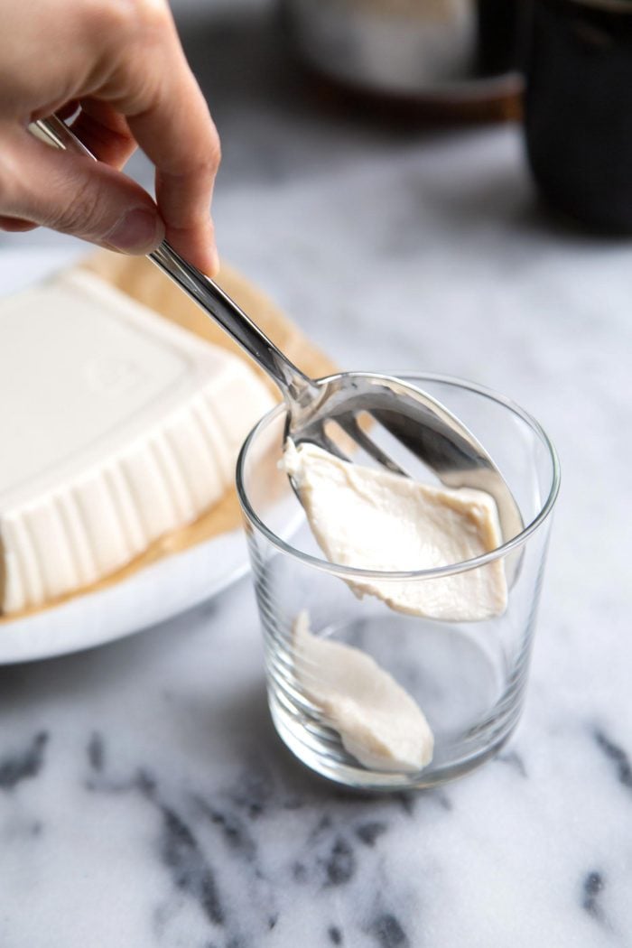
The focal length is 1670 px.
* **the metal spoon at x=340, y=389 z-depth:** 0.443 metres
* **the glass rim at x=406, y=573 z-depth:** 0.387 metres
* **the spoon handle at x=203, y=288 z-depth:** 0.425 metres
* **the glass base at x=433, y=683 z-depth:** 0.460 metres
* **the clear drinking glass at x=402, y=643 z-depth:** 0.473 metres
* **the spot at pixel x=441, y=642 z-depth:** 0.473 metres
